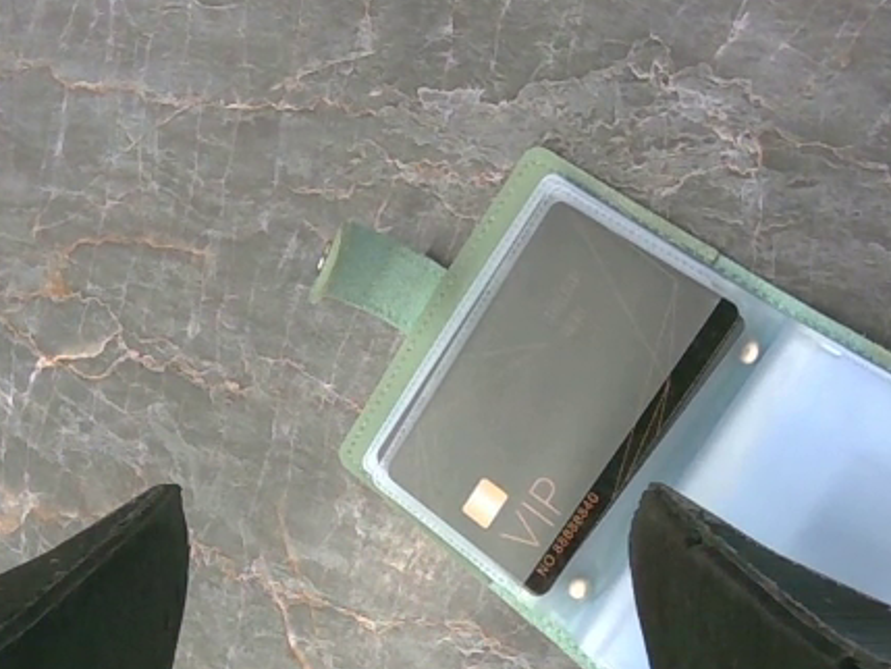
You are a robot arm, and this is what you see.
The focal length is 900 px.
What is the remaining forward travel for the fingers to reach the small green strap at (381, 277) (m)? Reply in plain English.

Depth-wise, along the approach, the small green strap at (381, 277) lies in front of the fingers by 0.099 m.

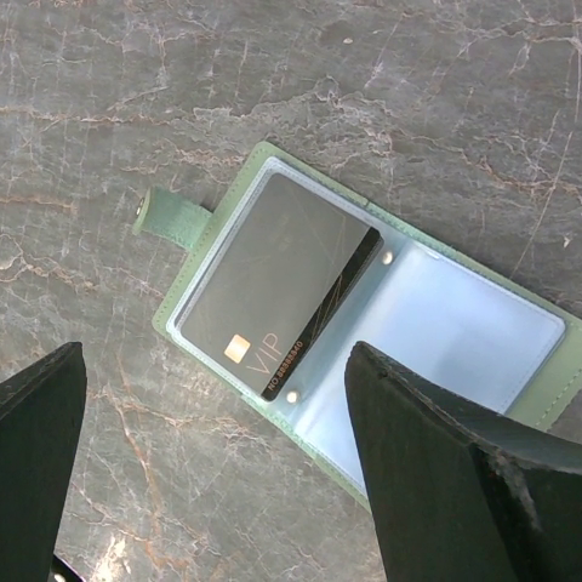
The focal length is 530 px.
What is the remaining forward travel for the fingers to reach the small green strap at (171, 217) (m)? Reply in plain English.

Depth-wise, along the approach, the small green strap at (171, 217) lies in front of the fingers by 0.100 m.

